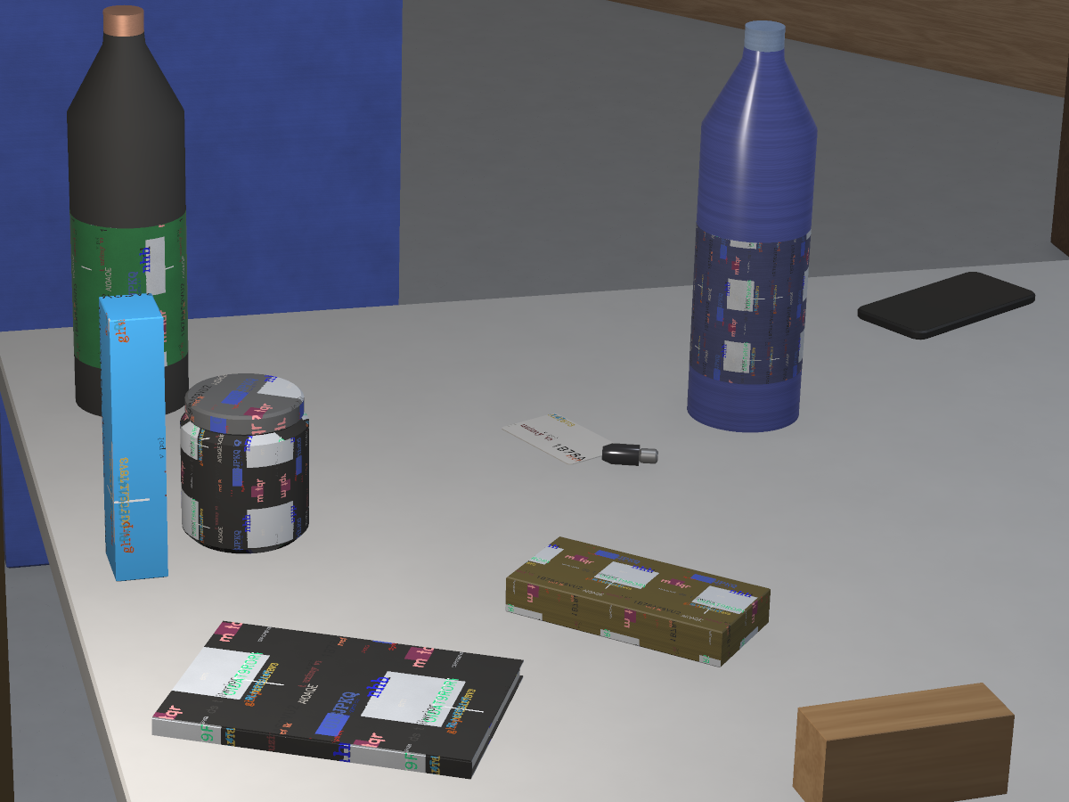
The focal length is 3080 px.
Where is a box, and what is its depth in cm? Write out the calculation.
Location: (134, 436)
Opposite edges: (130, 295), (138, 579)
Apparent size = √((138 - 130)² + (579 - 295)²) = 284 px
Actual size ≈ 19.6 cm
Distance = focal length · actual size / apparent size = 3080 · 19.6 / 284 = 212.6 cm
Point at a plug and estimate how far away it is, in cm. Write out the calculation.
Location: (628, 454)
Opposite edges: (602, 453), (657, 456)
Apparent size = √((657 - 602)² + (456 - 453)²) = 55 px
Actual size ≈ 4.1 cm
Distance = focal length · actual size / apparent size = 3080 · 4.1 / 55 = 229.6 cm
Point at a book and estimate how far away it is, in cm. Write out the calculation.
Location: (341, 699)
Opposite edges: (180, 678), (501, 720)
Apparent size = √((501 - 180)² + (720 - 678)²) = 324 px
Actual size ≈ 20.5 cm
Distance = focal length · actual size / apparent size = 3080 · 20.5 / 324 = 194.9 cm
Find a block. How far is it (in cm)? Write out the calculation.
Location: (905, 748)
Opposite edges: (793, 765), (1012, 736)
Apparent size = √((1012 - 793)² + (765 - 736)²) = 221 px
Actual size ≈ 13.2 cm
Distance = focal length · actual size / apparent size = 3080 · 13.2 / 221 = 184.0 cm
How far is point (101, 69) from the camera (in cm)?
228.5
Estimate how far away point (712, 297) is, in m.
2.346
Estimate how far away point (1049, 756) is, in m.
1.908
